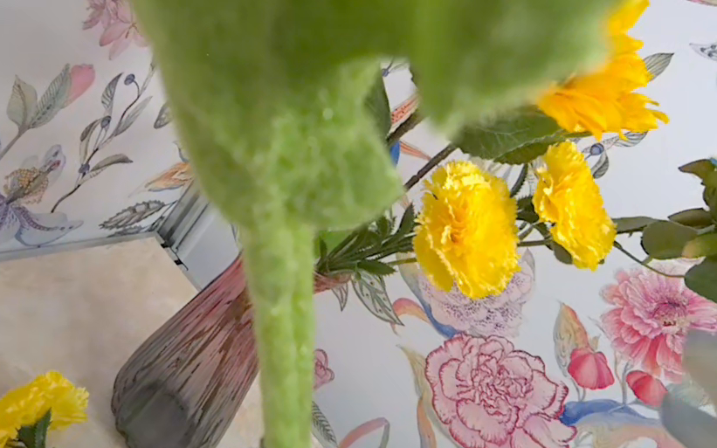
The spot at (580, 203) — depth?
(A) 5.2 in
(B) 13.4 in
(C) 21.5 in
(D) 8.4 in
B

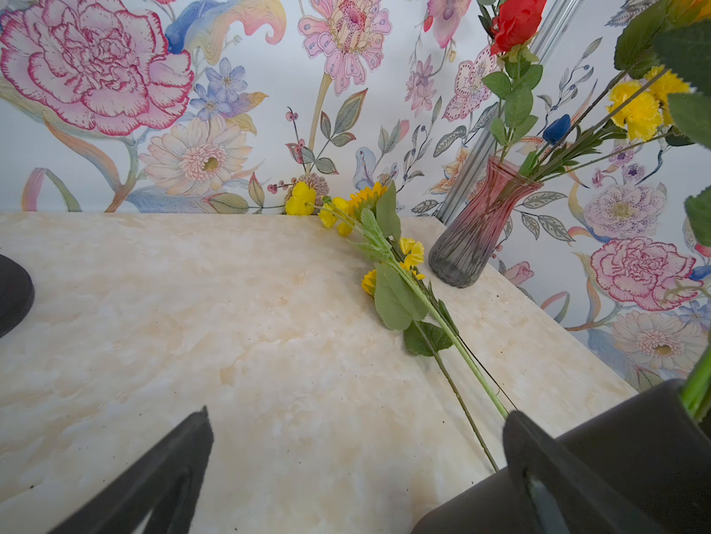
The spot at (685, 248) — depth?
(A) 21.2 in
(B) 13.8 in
A

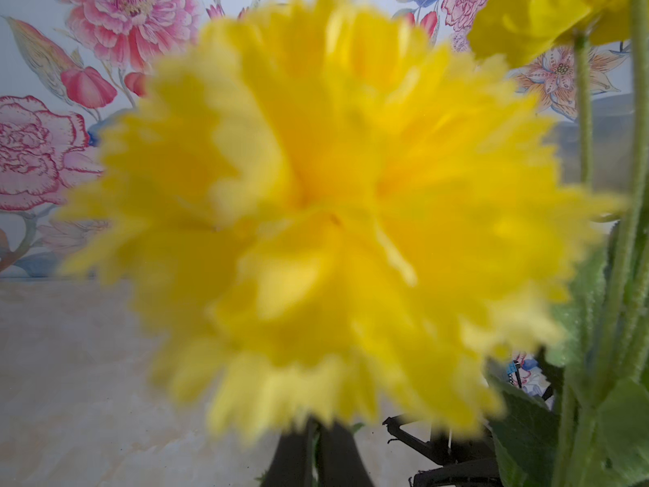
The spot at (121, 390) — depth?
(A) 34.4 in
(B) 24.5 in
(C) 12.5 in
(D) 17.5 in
C

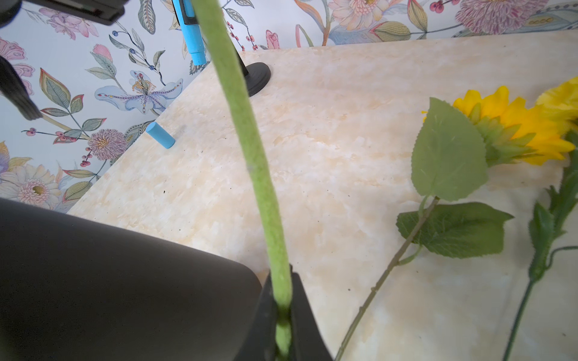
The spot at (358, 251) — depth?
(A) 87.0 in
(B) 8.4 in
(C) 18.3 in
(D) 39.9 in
B

